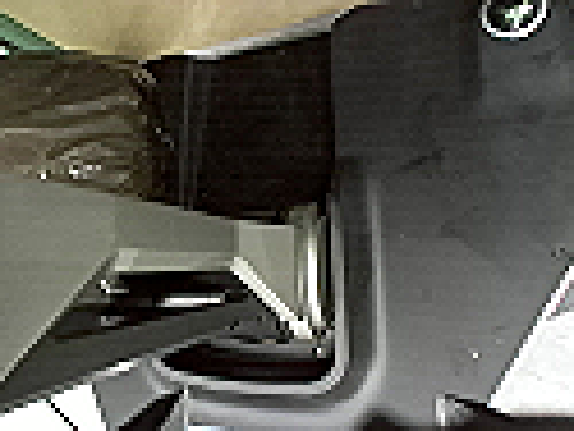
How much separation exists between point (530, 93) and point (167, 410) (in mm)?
404

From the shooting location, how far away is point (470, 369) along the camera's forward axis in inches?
13.86

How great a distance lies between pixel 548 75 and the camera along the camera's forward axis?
0.38 m

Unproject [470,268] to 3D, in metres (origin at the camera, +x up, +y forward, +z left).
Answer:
(-0.046, 0.369, -0.158)

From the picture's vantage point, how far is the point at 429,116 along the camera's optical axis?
40.6cm

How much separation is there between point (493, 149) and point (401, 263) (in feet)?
0.43

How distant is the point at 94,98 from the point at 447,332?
35.8 cm

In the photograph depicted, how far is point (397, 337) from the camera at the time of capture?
0.37 m

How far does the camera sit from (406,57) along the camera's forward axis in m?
0.42

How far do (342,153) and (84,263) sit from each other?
0.32 meters

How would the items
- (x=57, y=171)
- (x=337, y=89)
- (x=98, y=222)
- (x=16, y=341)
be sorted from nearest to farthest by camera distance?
(x=16, y=341), (x=98, y=222), (x=57, y=171), (x=337, y=89)

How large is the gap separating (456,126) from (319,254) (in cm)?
18.4

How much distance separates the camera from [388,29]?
1.431ft

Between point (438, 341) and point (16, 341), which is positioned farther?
point (438, 341)

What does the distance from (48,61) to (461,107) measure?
1.238 ft

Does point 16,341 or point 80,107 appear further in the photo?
point 80,107

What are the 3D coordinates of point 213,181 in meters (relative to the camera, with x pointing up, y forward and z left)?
(0.040, 0.473, 0.085)

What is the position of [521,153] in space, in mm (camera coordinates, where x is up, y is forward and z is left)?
(54, 377, -204)

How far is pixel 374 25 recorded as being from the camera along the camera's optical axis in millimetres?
442

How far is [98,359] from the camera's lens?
0.534 ft

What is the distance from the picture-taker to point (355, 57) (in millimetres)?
440

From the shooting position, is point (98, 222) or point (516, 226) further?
point (516, 226)

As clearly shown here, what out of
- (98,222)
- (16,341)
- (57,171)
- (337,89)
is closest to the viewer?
(16,341)
